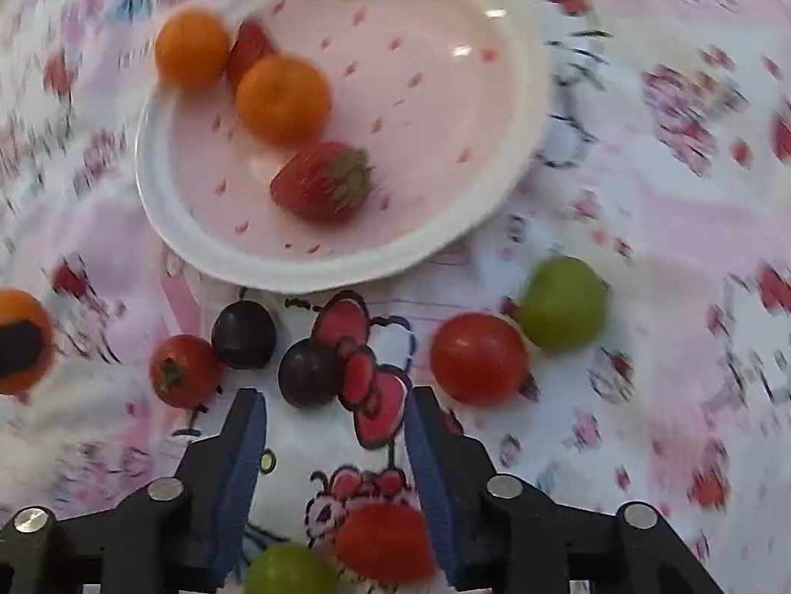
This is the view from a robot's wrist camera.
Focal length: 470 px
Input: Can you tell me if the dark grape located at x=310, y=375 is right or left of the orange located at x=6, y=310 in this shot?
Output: right
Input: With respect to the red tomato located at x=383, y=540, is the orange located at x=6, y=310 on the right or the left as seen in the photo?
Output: left
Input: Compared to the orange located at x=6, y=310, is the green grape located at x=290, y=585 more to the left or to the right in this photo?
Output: right
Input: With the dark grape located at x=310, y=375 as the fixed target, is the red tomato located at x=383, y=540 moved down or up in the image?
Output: up
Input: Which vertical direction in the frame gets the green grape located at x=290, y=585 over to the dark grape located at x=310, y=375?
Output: up
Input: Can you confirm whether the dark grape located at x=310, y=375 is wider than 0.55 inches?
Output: yes
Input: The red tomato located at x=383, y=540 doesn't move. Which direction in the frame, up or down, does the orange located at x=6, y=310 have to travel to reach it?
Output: down
